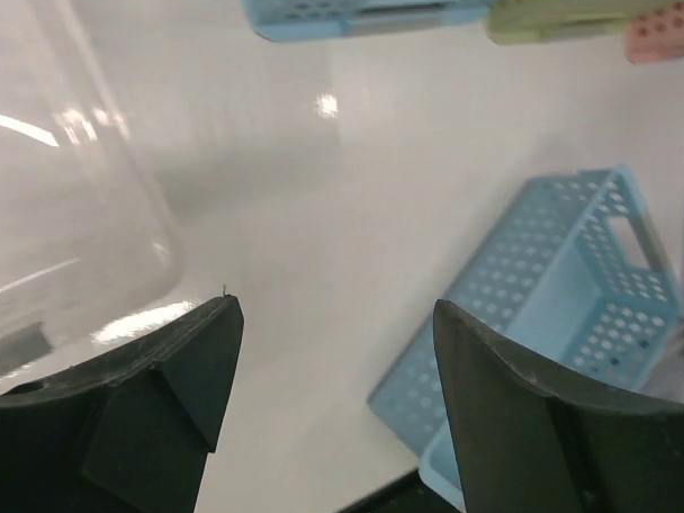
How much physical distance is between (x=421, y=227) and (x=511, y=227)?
0.289 feet

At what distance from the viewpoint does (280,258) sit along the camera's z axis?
0.31 m

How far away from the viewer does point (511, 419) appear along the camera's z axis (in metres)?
0.08

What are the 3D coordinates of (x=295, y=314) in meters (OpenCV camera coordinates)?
(-0.034, 0.042, 0.322)

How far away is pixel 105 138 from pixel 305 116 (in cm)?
12.4

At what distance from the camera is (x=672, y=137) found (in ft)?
1.74

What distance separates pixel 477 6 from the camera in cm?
33.8

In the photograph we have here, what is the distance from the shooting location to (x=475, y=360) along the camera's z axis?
0.10m

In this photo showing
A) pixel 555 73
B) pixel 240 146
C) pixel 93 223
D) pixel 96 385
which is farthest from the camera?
pixel 555 73

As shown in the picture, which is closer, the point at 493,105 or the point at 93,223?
the point at 93,223

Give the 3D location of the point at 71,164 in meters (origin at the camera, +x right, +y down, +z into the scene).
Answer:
(-0.148, -0.050, 0.241)

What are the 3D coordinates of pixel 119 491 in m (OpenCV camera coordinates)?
(-0.038, 0.041, 0.075)

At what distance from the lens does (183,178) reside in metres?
0.27

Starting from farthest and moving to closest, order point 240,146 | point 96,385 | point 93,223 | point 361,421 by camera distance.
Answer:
point 361,421, point 240,146, point 93,223, point 96,385

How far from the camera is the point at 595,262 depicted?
0.47 meters

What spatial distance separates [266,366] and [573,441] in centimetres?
28.1

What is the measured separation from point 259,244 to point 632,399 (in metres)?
0.26

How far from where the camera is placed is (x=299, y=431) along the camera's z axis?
0.34 metres

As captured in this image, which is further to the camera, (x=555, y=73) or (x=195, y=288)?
(x=555, y=73)

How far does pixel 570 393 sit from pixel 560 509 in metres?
0.02

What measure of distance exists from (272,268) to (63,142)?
0.14m

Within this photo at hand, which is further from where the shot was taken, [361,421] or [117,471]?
[361,421]

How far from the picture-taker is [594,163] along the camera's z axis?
46.2cm
